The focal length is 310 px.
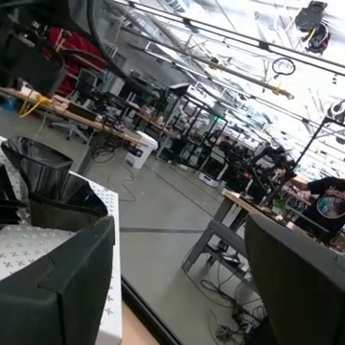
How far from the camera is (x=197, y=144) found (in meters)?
5.183

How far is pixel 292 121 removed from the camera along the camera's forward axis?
187.43 inches

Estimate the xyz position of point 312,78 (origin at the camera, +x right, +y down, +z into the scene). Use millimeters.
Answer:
(1973, -1338, 4549)

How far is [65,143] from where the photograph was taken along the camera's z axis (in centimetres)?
387.1

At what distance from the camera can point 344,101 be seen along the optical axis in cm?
441.5

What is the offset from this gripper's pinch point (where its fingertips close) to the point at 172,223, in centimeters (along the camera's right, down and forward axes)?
(-1.8, 58.1, 360.2)

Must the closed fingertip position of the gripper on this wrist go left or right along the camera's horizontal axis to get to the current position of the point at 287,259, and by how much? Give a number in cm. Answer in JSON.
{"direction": "right", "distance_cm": 2.7}

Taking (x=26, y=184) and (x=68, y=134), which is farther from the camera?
(x=68, y=134)

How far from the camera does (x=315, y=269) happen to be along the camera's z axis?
6.9 cm

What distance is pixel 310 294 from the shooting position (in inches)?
2.78

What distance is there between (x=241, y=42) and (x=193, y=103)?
45.50 inches

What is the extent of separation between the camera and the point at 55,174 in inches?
13.48

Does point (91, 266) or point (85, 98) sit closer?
point (91, 266)

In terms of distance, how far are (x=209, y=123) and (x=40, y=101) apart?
3471 mm

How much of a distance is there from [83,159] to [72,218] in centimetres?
275.9

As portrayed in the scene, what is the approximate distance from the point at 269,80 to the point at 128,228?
329.7 centimetres

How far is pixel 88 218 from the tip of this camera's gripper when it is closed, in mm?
215

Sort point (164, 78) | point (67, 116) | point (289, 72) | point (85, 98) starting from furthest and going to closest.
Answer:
1. point (164, 78)
2. point (289, 72)
3. point (85, 98)
4. point (67, 116)

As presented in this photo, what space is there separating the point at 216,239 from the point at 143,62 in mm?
3498

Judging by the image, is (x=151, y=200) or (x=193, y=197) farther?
(x=193, y=197)

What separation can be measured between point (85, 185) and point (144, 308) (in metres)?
0.241

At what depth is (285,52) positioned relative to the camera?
176.46 inches

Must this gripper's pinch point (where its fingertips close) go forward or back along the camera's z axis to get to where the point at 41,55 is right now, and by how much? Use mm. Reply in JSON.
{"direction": "forward", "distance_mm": 180}

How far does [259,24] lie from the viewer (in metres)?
4.518

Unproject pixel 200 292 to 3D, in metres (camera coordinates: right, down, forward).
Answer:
(0.215, 0.978, 2.537)

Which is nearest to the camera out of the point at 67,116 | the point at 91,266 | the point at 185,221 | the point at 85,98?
the point at 91,266

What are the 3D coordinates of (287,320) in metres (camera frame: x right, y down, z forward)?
(0.029, 0.038, 0.081)
